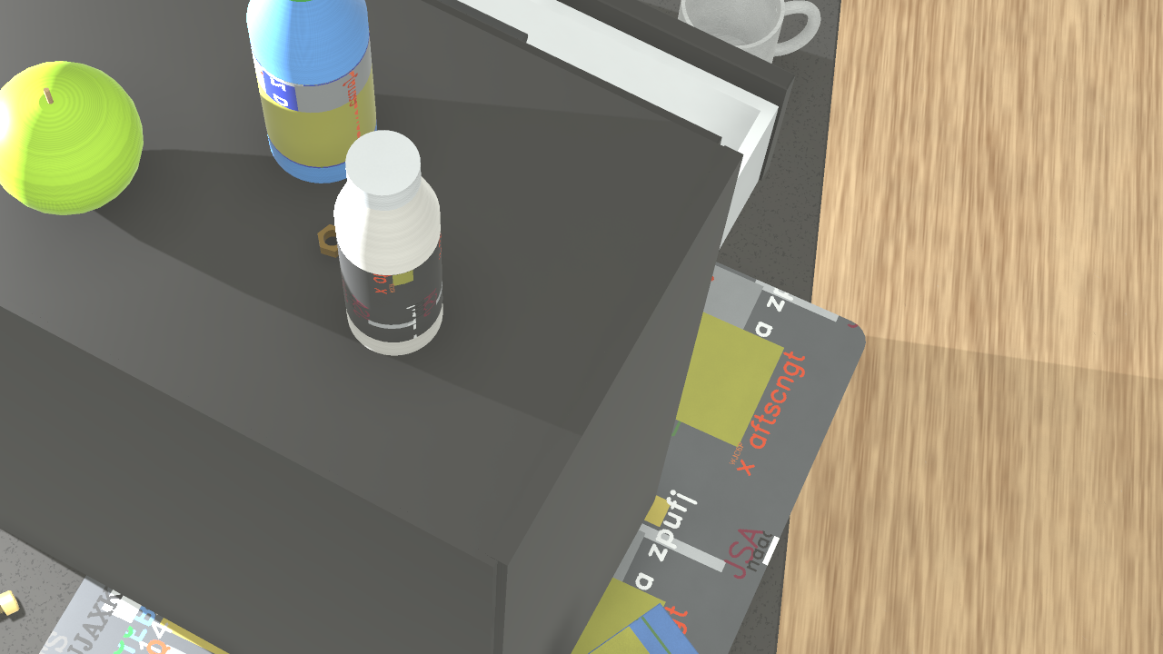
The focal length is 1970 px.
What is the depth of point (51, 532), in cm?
131.2
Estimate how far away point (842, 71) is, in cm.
233.8
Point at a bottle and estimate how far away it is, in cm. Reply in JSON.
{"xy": [389, 245], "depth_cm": 81.3}
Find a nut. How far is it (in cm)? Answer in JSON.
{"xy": [323, 239], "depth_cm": 92.4}
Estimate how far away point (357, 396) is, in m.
0.900
